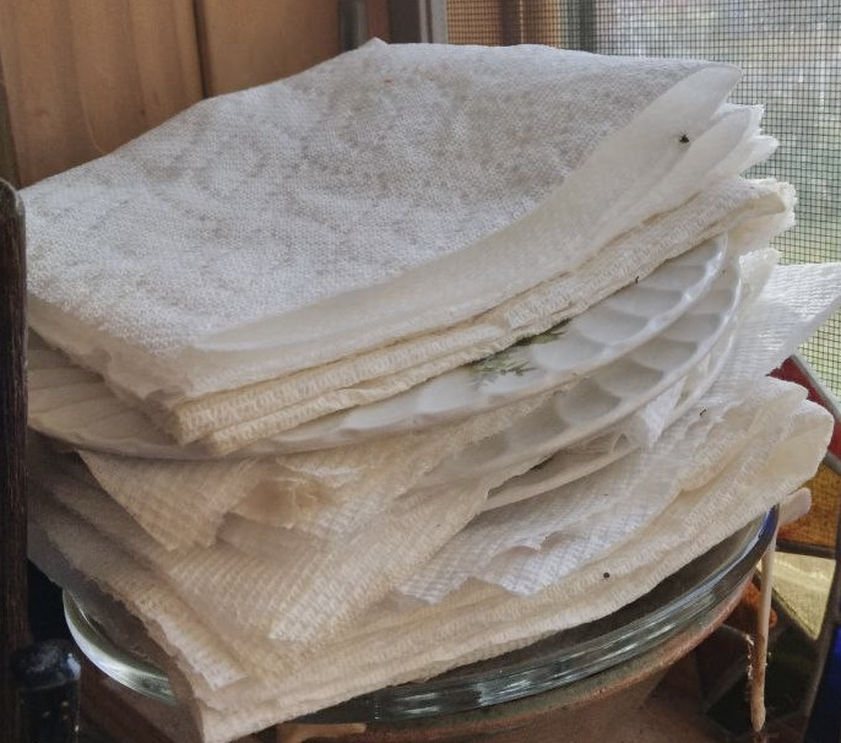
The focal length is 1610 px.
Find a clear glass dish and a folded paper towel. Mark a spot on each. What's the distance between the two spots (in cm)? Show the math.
Clear glass dish: at (510, 667), depth ~ 53.1 cm
Folded paper towel: at (367, 220), depth ~ 57.3 cm
Offset across the image ~ 15.9 cm
Depth offset = 57.3 - 53.1 = 4.2 cm
Total distance = sqrt(offset across the image**2 + depth offset**2) = sqrt(15.9**2 + 4.2**2) = 16.4 cm
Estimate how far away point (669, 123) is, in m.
0.59
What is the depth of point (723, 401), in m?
0.59
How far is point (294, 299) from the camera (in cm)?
51.5
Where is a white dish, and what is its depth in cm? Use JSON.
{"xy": [417, 407], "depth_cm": 51.0}
